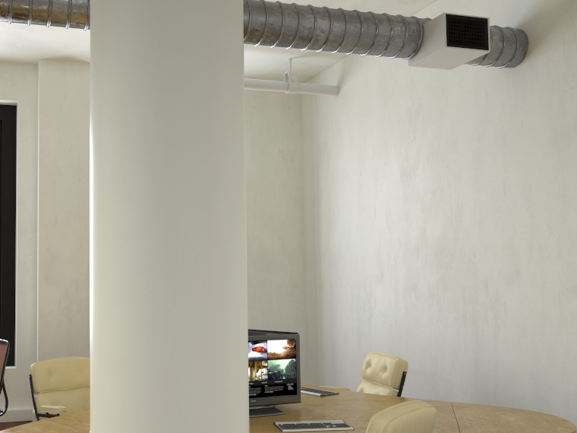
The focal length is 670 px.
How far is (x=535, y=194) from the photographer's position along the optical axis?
230 inches

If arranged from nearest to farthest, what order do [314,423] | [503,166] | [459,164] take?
[314,423]
[503,166]
[459,164]

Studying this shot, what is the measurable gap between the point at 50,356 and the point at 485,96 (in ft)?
18.0

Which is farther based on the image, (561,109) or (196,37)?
(561,109)

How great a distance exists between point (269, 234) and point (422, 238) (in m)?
2.71

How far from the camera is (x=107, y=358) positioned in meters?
1.98

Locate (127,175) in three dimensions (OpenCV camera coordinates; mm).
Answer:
(-482, -124, 1988)

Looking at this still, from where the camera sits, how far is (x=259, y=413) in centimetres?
476

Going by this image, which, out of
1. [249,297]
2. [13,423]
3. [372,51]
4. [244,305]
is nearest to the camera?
[244,305]

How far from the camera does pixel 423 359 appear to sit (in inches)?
279

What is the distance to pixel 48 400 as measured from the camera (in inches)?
214

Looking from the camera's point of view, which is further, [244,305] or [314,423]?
[314,423]

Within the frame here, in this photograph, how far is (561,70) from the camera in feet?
18.5

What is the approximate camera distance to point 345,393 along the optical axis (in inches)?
228

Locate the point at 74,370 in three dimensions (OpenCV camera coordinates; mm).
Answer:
(-1889, 1365, 5719)

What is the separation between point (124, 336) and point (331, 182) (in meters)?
7.07

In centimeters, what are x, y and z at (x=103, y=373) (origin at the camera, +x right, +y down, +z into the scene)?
(-56, 48, 198)

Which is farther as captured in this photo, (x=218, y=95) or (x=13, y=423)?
(x=13, y=423)

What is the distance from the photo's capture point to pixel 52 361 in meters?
5.60

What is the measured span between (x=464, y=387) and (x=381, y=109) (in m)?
3.16

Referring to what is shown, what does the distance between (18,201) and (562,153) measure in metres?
5.88

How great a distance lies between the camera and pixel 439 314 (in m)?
6.88

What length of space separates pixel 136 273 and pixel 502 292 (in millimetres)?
4773
